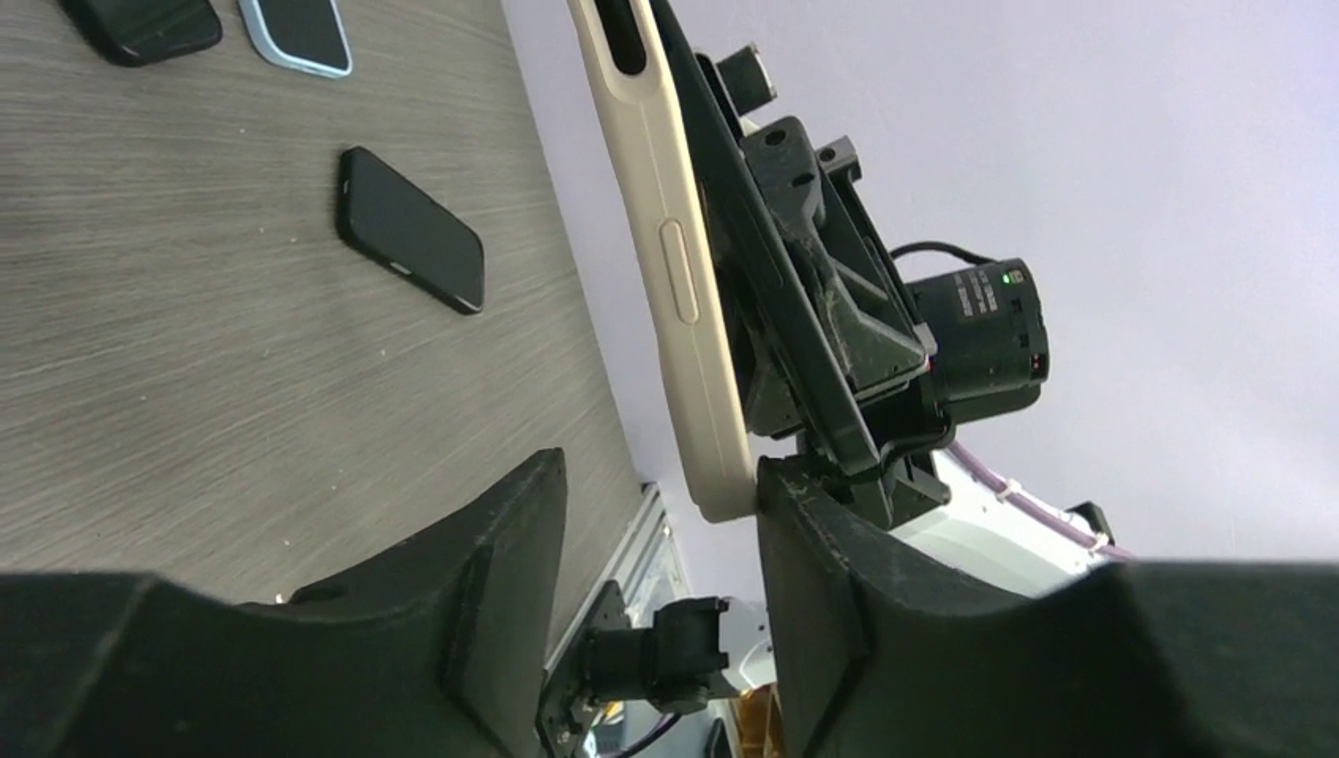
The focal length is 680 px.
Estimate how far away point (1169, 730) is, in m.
0.031
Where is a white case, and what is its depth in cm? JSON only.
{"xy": [633, 98], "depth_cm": 10.8}
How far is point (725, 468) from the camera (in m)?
0.137
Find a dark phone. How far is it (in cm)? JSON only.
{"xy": [392, 221], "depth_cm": 48.3}
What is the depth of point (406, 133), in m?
0.539
